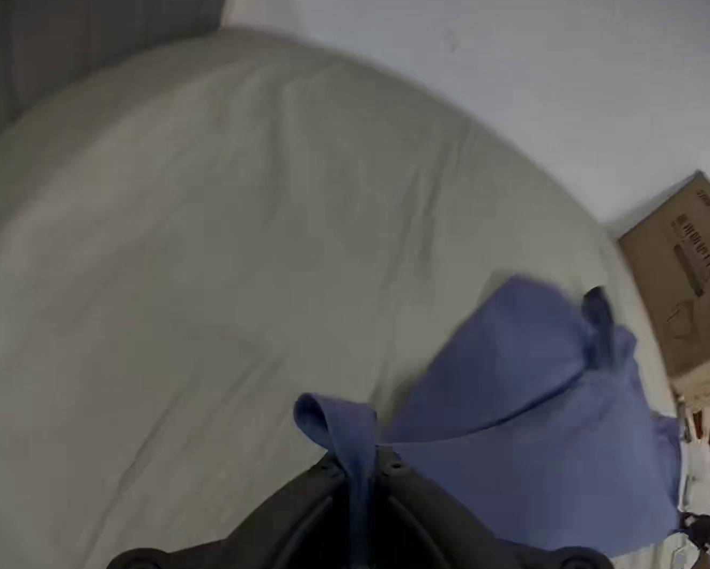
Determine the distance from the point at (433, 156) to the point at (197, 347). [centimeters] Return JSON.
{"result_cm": 37.3}

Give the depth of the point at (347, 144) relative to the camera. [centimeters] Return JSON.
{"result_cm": 31.6}

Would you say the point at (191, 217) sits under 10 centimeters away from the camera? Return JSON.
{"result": false}

